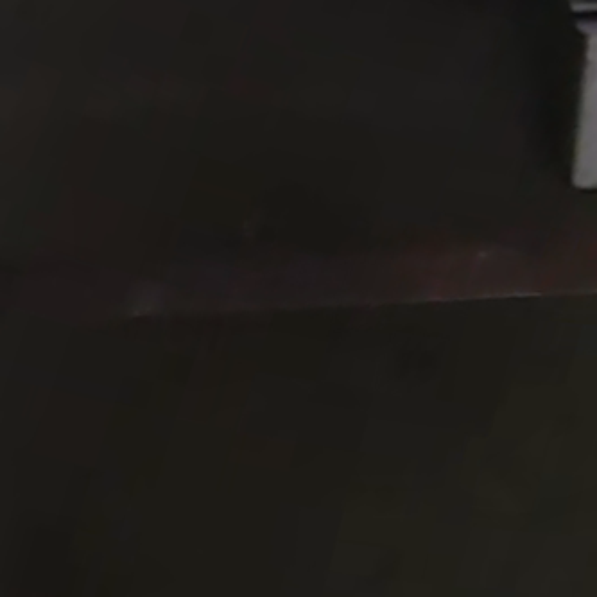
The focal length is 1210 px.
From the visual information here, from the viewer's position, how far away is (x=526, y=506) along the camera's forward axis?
5.108 feet

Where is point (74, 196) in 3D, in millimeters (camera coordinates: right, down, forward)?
(-371, -168, 2077)

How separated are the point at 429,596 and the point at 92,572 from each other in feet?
1.619

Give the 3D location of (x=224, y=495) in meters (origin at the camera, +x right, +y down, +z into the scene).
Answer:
(-0.104, 0.279, 1.710)

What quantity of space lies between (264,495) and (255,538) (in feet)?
0.204

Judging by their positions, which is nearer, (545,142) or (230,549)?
(230,549)

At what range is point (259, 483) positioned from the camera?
1.698m

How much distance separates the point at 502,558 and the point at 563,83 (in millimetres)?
714

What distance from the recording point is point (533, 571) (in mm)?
1527

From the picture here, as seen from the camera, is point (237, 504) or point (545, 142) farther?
point (545, 142)

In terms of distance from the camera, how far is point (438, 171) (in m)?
2.058

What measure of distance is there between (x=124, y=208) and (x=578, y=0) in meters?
0.914

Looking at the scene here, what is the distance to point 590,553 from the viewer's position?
1.514 meters

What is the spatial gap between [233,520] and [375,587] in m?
0.224

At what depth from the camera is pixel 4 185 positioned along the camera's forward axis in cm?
209.0

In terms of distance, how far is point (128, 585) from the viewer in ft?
5.596

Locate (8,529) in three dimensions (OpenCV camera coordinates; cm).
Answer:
(-41.8, 33.5, 176.8)

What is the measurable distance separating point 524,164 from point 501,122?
3.01 inches

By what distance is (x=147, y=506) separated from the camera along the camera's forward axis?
1735mm

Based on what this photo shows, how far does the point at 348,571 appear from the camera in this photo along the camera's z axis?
165.1cm
